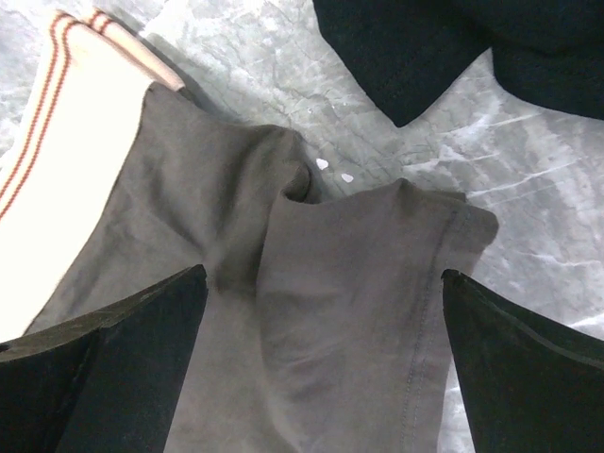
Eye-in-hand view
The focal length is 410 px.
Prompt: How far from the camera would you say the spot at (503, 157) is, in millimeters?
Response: 146 mm, roughly.

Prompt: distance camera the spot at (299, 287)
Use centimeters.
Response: Roughly 16.0 cm from the viewpoint.

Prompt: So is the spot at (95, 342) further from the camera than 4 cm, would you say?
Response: yes

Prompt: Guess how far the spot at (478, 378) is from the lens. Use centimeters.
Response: Its depth is about 10.6 cm.

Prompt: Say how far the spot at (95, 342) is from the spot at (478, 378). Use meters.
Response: I get 0.093 m.

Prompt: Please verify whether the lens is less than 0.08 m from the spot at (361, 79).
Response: no

